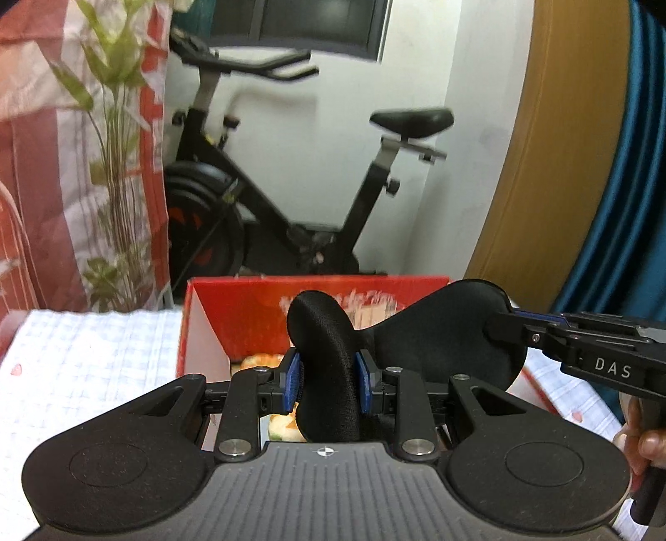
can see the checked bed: yes
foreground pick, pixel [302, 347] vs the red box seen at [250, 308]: pixel [302, 347]
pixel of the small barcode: not visible
